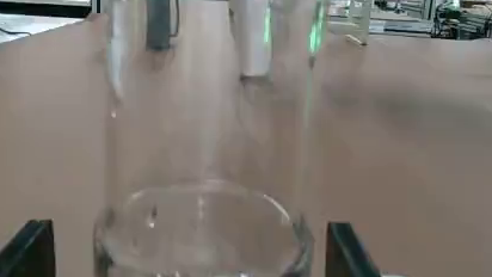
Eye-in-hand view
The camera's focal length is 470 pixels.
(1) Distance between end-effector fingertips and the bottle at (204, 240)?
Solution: Approximately 5 cm.
